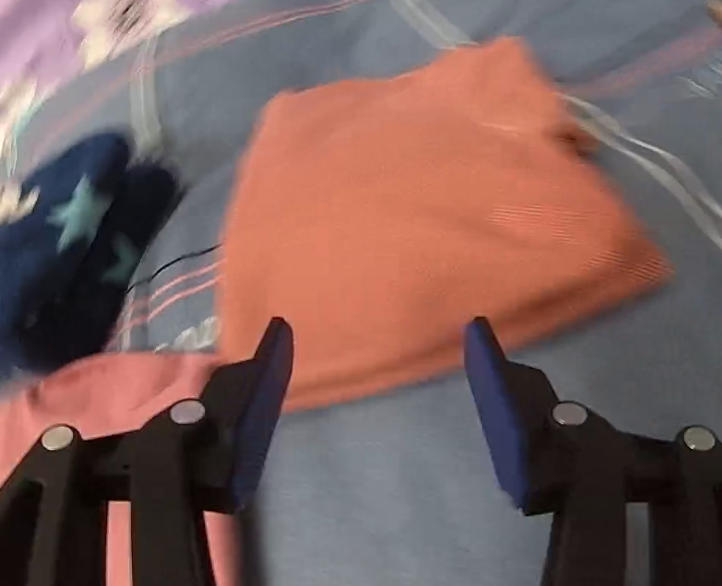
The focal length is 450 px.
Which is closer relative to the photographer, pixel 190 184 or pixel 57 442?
pixel 57 442

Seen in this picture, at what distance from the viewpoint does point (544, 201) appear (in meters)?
0.162

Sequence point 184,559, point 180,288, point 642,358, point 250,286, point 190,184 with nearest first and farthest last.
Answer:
point 184,559, point 642,358, point 250,286, point 180,288, point 190,184

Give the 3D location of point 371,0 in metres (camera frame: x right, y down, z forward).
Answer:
(0.010, -0.315, 0.417)

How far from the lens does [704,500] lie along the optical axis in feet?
0.176

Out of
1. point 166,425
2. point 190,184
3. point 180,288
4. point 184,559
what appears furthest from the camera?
point 190,184

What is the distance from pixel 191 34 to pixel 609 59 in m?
0.439

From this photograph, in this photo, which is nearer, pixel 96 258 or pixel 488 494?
pixel 488 494

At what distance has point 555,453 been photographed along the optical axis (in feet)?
0.242

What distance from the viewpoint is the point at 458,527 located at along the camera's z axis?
0.489 ft

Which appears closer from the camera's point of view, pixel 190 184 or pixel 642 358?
pixel 642 358

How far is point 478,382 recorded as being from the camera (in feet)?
0.349

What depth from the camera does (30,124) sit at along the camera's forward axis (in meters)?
0.506

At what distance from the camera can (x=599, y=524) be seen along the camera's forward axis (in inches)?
2.17

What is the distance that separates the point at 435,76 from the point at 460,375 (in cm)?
20.2

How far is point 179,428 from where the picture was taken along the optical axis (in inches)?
3.08

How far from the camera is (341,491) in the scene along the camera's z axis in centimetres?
17.0

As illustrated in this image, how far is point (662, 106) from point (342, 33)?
330mm

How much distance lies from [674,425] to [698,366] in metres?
0.024

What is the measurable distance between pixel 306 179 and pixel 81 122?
37.2 centimetres

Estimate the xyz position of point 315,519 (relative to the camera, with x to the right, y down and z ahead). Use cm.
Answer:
(-1.9, 9.4, 16.8)

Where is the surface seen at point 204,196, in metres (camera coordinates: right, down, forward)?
(-0.116, -0.068, 0.315)

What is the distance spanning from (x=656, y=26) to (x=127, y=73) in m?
0.536
